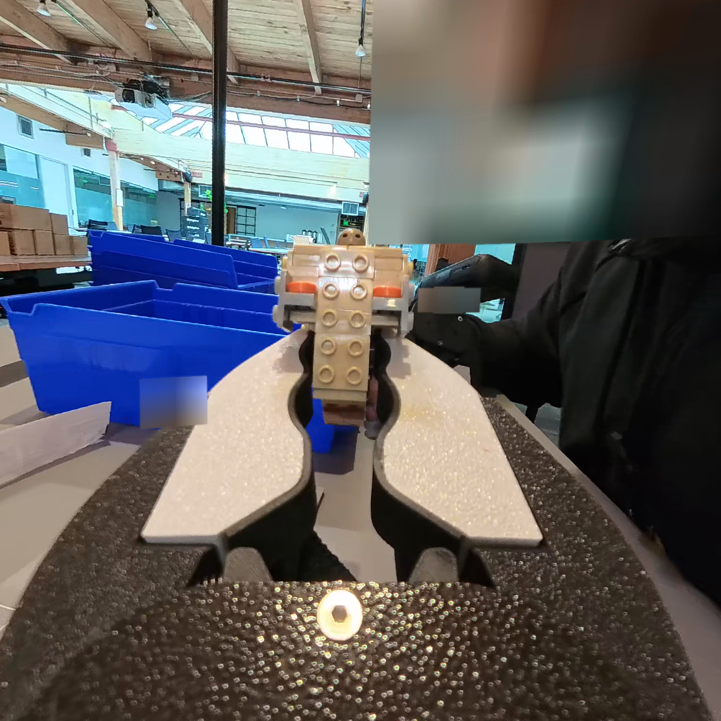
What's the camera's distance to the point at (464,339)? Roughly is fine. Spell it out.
Thirty-seven centimetres.
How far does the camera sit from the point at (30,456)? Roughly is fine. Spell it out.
Twenty-four centimetres.
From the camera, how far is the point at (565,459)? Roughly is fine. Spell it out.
Thirty-seven centimetres.
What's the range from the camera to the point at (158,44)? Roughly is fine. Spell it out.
Four hundred eighty-three centimetres.
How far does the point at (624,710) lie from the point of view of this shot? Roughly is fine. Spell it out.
Four centimetres.
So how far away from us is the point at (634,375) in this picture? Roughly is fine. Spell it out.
Thirty centimetres.
